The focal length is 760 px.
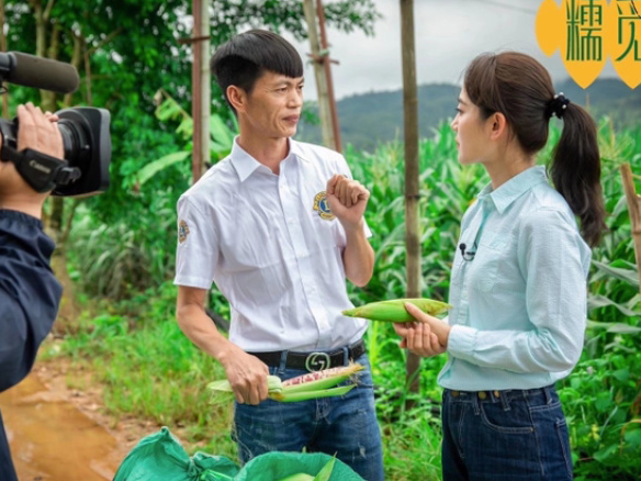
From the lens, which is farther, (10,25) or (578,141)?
(10,25)

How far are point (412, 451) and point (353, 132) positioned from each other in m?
6.20

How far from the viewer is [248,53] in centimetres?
215

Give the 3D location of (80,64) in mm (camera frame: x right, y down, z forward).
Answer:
(-1942, -1427, 6049)

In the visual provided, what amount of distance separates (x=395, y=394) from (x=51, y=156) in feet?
9.75

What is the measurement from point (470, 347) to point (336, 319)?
493 mm

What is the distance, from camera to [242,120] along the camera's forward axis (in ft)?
7.38

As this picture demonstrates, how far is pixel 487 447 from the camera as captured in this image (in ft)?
5.99

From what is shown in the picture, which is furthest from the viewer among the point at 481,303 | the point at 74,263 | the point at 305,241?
the point at 74,263

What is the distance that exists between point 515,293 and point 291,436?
2.46 feet

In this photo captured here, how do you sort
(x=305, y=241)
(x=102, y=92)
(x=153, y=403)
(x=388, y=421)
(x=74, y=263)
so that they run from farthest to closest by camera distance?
(x=74, y=263) → (x=102, y=92) → (x=153, y=403) → (x=388, y=421) → (x=305, y=241)

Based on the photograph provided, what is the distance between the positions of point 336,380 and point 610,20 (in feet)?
5.75

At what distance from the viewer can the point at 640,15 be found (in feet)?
9.12

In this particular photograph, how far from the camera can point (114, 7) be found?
5.77 meters

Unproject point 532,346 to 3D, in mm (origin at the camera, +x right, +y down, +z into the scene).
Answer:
(474, 237, 1720)

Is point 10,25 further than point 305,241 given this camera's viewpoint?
Yes

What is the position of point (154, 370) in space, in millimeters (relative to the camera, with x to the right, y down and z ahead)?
(-1120, 876, 5061)

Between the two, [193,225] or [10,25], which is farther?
[10,25]

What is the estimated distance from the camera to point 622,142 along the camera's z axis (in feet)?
15.8

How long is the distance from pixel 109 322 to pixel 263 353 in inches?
172

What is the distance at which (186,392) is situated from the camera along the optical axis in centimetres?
470

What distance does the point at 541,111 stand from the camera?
1878mm

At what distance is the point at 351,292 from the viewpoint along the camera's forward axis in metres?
4.77
